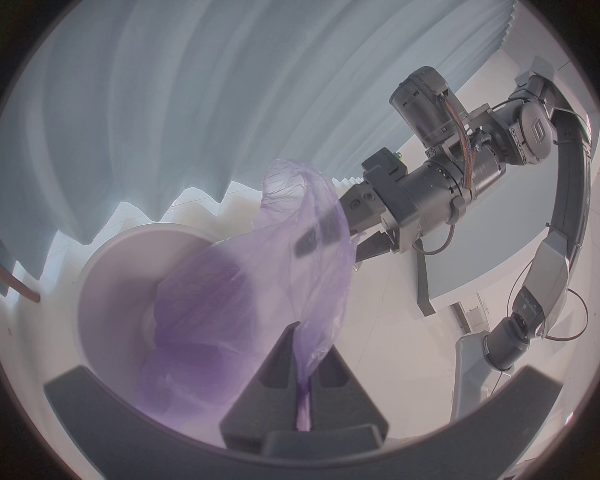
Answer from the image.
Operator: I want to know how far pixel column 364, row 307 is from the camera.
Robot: Depth: 67.0 centimeters.
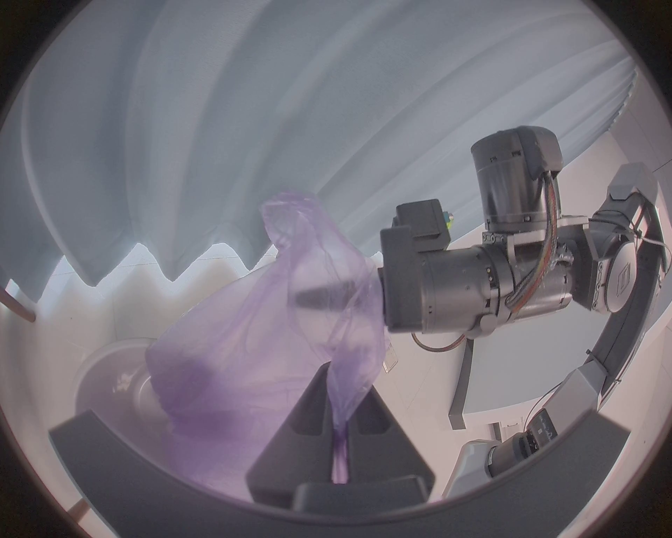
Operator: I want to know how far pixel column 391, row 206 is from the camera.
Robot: Depth: 46.7 centimeters.
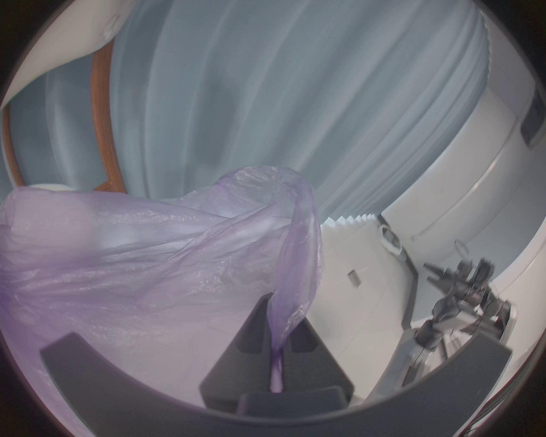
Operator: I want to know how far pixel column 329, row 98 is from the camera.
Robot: Depth: 31.7 centimeters.
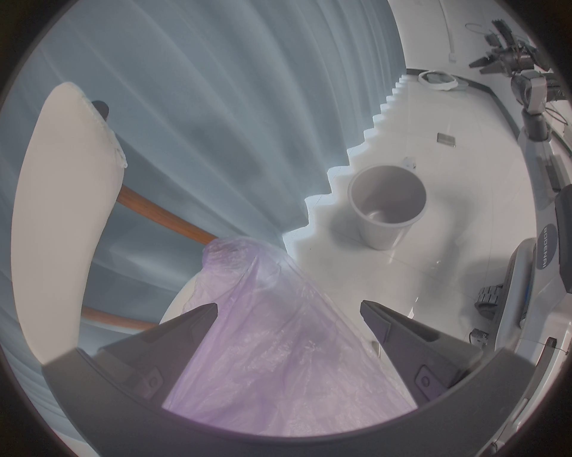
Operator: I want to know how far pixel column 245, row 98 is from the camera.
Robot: Depth: 34.8 centimeters.
